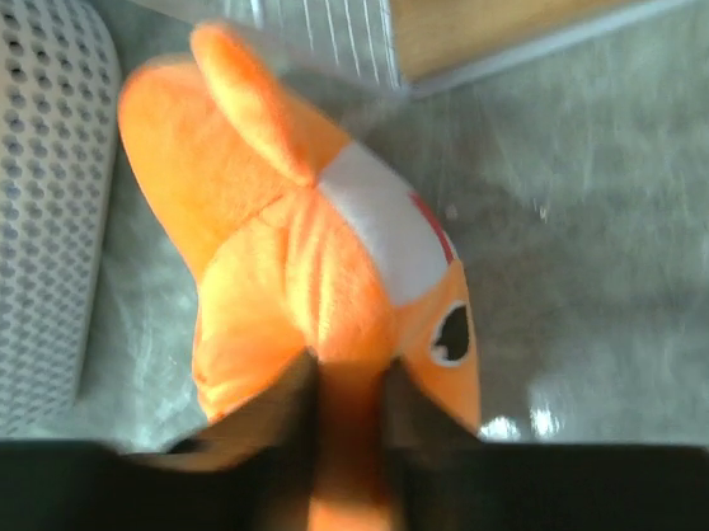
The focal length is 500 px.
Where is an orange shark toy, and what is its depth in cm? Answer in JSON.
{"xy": [313, 250], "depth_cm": 13.1}
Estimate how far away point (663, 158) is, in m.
0.157
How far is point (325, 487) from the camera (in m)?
0.122
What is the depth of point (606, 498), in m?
0.031
